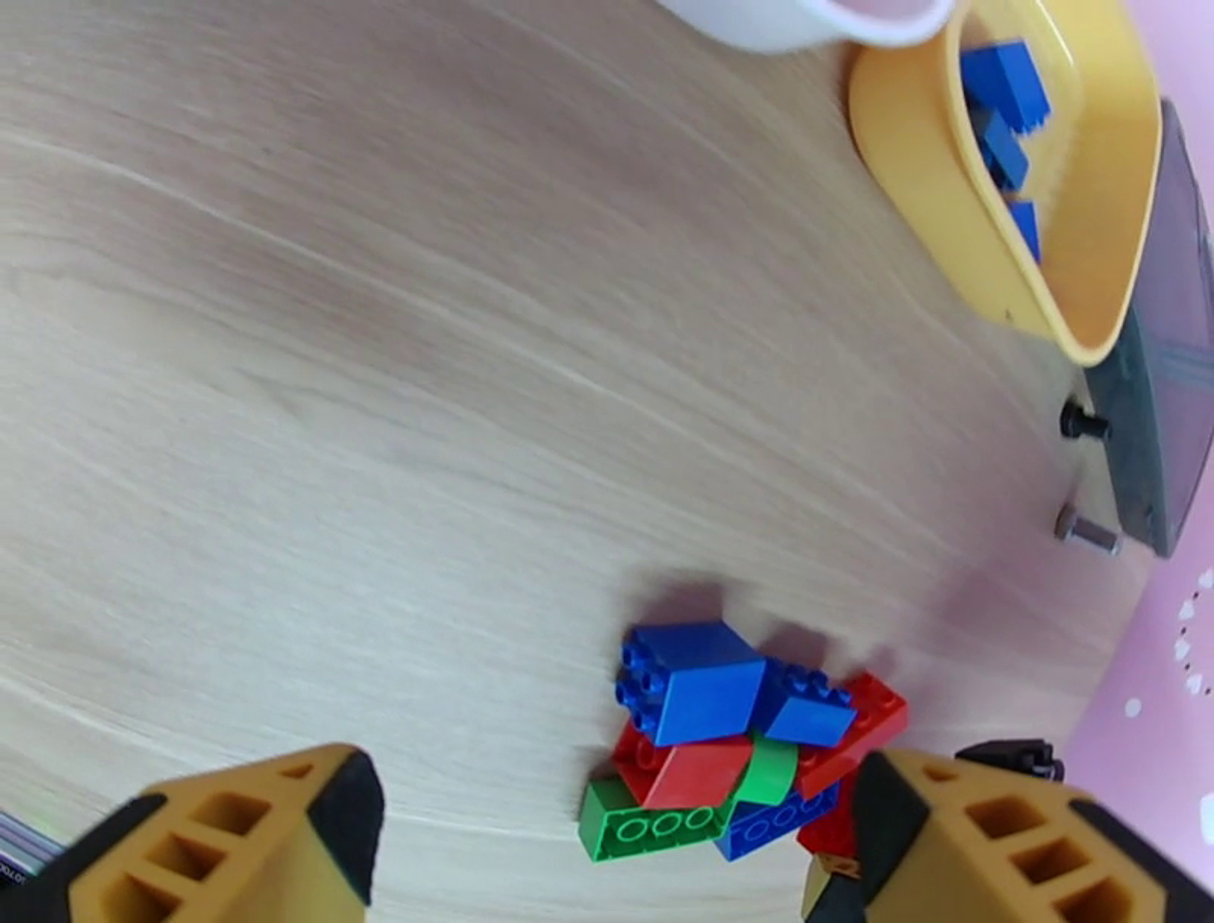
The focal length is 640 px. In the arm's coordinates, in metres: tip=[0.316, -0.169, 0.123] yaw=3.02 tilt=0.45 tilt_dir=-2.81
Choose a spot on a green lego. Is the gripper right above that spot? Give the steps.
Green lego: at (768, 776)
Going straight down, the gripper lands at: (469, 535)
Error right in the picture ≈ 0.105 m
Error up in the picture ≈ -0.114 m
Picture right, in the arm's axes = (cos(yaw), sin(yaw)) = (cos(3.02), sin(3.02)) = (-0.993, 0.121)
Picture up, in the arm's axes = (-sin(yaw), cos(yaw)) = (-0.121, -0.993)
Move = error right × picture right + error up × picture up = 0.105 × (-0.993, 0.121) + (-0.114) × (-0.121, -0.993) = (-0.090, 0.126) m
Goal = tip + move = (0.316, -0.169) + (-0.090, 0.126) = (0.226, -0.043) m
Distance to move = √((-0.090)² + 0.126²) = 0.155 m
Lined up (within 0.02 m)? 0.155 ≥ 0.02, so no
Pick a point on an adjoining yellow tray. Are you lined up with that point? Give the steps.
Adjoining yellow tray: at (1093, 158)
Going straight down, the gripper lands at: (469, 535)
Error right in the picture ≈ 0.323 m
Error up in the picture ≈ 0.175 m
Picture right, in the arm's axes = (cos(yaw), sin(yaw)) = (cos(3.02), sin(3.02)) = (-0.993, 0.121)
Picture up, in the arm's axes = (-sin(yaw), cos(yaw)) = (-0.121, -0.993)
Move = error right × picture right + error up × picture up = 0.323 × (-0.993, 0.121) + 0.175 × (-0.121, -0.993) = (-0.342, -0.135) m
Goal = tip + move = (0.316, -0.169) + (-0.342, -0.135) = (-0.026, -0.304) m
Distance to move = √((-0.342)² + (-0.135)²) = 0.368 m
Lined up (within 0.02 m)? 0.368 ≥ 0.02, so no
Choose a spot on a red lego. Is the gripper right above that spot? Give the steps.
Red lego: at (676, 776)
Going straight down, the gripper lands at: (469, 535)
Error right in the picture ≈ 0.059 m
Error up in the picture ≈ -0.092 m
Picture right, in the arm's axes = (cos(yaw), sin(yaw)) = (cos(3.02), sin(3.02)) = (-0.993, 0.121)
Picture up, in the arm's axes = (-sin(yaw), cos(yaw)) = (-0.121, -0.993)
Move = error right × picture right + error up × picture up = 0.059 × (-0.993, 0.121) + (-0.092) × (-0.121, -0.993) = (-0.047, 0.098) m
Goal = tip + move = (0.316, -0.169) + (-0.047, 0.098) = (0.269, -0.071) m
Distance to move = √((-0.047)² + 0.098²) = 0.109 m
Lined up (within 0.02 m)? 0.109 ≥ 0.02, so no
